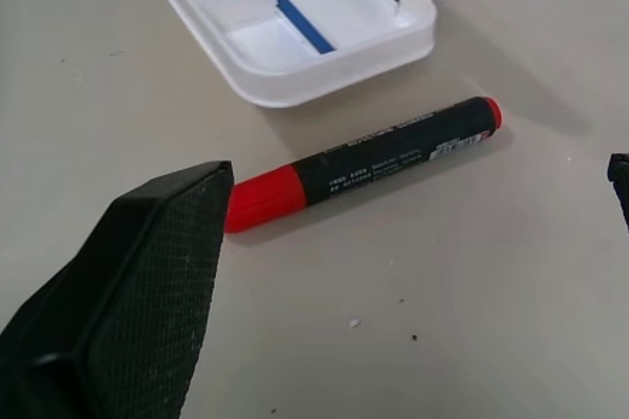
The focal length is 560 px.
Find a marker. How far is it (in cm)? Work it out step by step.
Pixel: (365, 164)
Edges: (352, 141), (367, 184)
Span in pixels = √((367 - 352)² + (184 - 141)²) = 46 px
Actual span ≈ 1.7 cm
Depth = focal length × actual span / span in pixels = 560 × 1.7 / 46 = 20.7 cm
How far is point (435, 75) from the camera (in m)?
0.27
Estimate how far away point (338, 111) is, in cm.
25.1
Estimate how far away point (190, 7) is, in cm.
24.9
